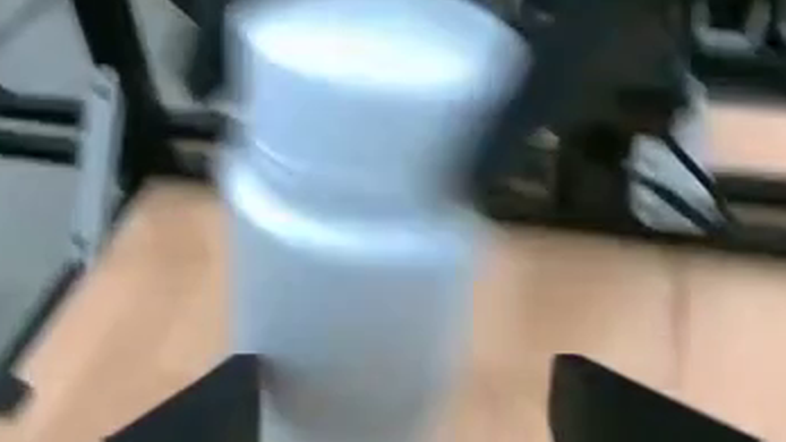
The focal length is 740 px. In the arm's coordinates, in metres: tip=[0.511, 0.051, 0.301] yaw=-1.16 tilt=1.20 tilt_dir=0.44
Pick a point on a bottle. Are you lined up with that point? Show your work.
Bottle: pixel (377, 62)
Where the gripper would land if it went straight down: (401, 382)
Gap right in the image ≈ -0.001 m
Gap up in the image ≈ 0.016 m
Image right, in the arm's axes = (cos(yaw), sin(yaw)) = (cos(-1.16), sin(-1.16)) = (0.399, -0.917)
Image up, in the arm's axes = (-sin(yaw), cos(yaw)) = (0.917, 0.399)
Move = gap right · image right + gap up · image up = -0.001 · (0.399, -0.917) + 0.016 · (0.917, 0.399) = (0.014, 0.007) m
Target = tip + move = (0.511, 0.051) + (0.014, 0.007) = (0.525, 0.058) m
Length of the move = √(0.014² + 0.007²) = 0.016 m
Lined up (within 0.02 m)? 0.016 < 0.02, so yes
